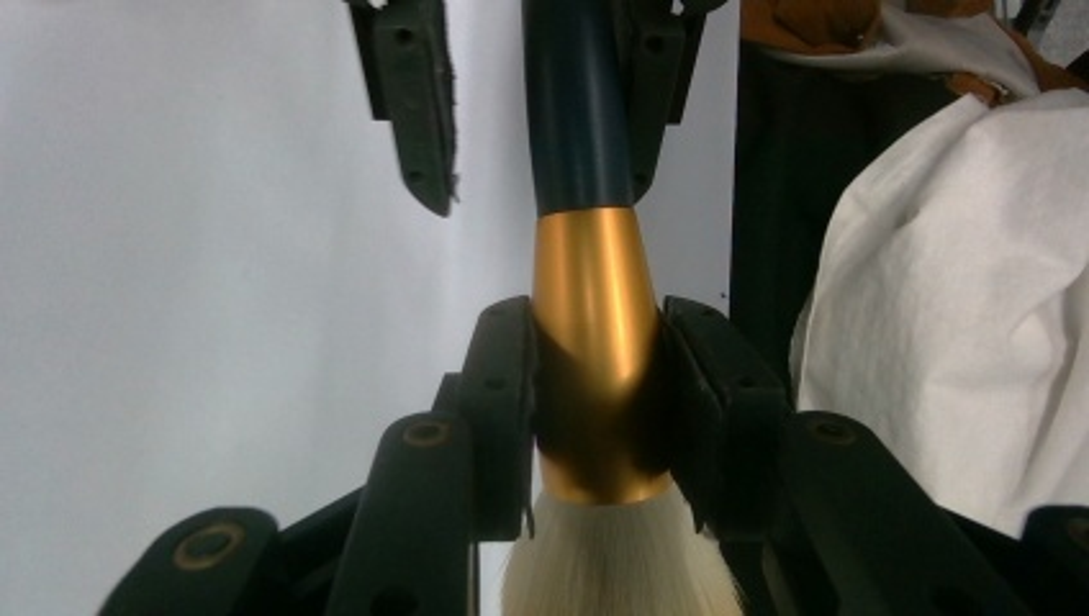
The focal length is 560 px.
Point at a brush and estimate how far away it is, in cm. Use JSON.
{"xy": [615, 558], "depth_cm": 7.5}
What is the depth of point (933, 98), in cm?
28.9
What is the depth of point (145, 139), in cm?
17.8
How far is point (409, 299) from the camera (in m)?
0.18
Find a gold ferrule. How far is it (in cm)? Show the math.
Location: (594, 306)
Edge pixels: (587, 212), (606, 501)
Size in the image = sqrt((606 - 587)^2 + (501 - 212)^2) = 290 px
True size ≈ 4.1 cm
Distance = focal length * true size / size in the image = 560 * 4.1 / 290 = 7.9 cm
